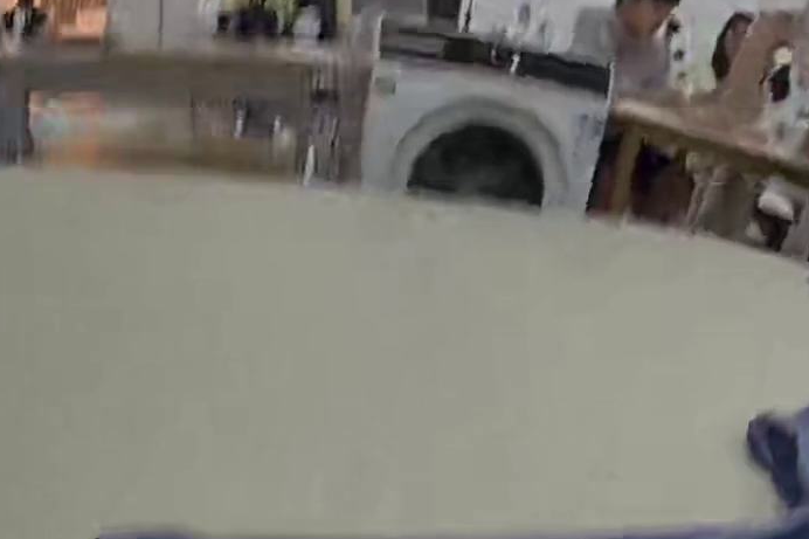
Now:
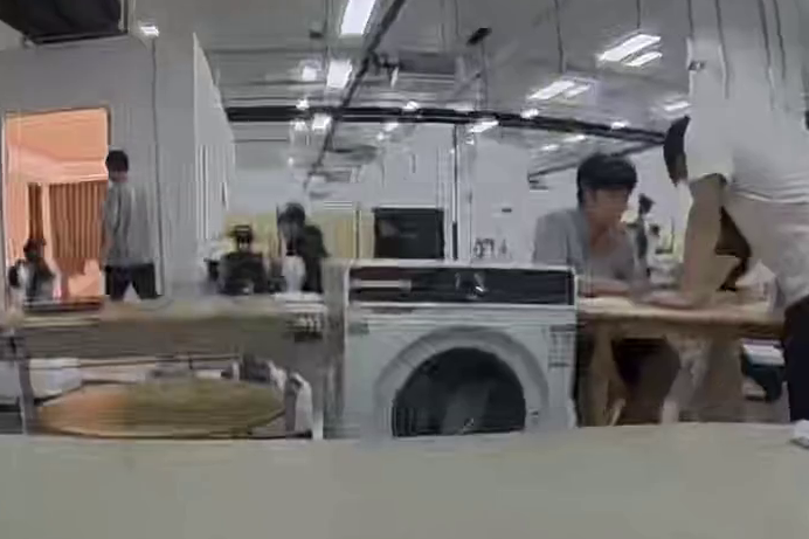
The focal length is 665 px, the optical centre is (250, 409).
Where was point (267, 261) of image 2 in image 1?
[279, 19]
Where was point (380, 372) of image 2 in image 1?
[400, 136]
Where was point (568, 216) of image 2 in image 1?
[606, 17]
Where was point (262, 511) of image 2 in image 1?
[291, 249]
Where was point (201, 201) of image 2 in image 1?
out of view
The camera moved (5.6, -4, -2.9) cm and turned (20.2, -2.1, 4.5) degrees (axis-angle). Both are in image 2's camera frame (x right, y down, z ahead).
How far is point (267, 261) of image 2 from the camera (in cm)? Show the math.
In image 1: (279, 19)
Lens distortion: too large to triangulate
Estimated depth ≈ 292.4 cm
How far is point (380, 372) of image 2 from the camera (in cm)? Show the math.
In image 1: (400, 136)
Lens distortion: too large to triangulate
Estimated depth ≈ 155.0 cm
